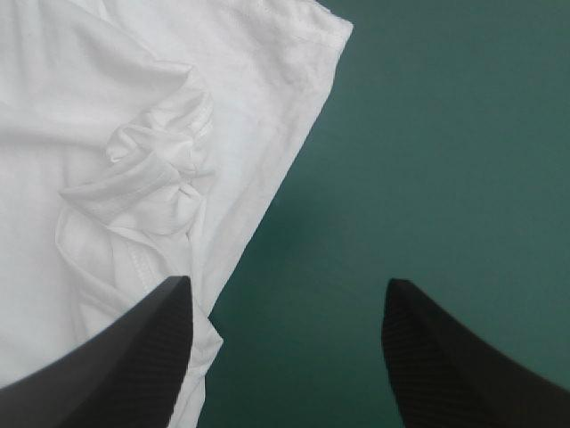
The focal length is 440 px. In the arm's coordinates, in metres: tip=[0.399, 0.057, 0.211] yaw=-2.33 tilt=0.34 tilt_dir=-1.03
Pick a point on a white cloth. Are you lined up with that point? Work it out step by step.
White cloth: at (165, 113)
Where the gripper would land: (264, 240)
Offset right in the picture ≈ -0.052 m
Offset up in the picture ≈ 0.066 m
Picture right, in the arm's axes = (cos(yaw), sin(yaw)) = (cos(-2.33), sin(-2.33)) = (-0.688, -0.725)
Picture up, in the arm's axes = (-sin(yaw), cos(yaw)) = (0.725, -0.688)
Move = offset right × picture right + offset up × picture up = -0.052 × (-0.688, -0.725) + 0.066 × (0.725, -0.688) = (0.084, -0.008) m
New position = tip + move = (0.399, 0.057) + (0.084, -0.008) = (0.483, 0.049) m
Distance to move = √(0.084² + (-0.008)²) = 0.084 m
Lined up (within 0.02 m)? 0.084 ≥ 0.02, so no
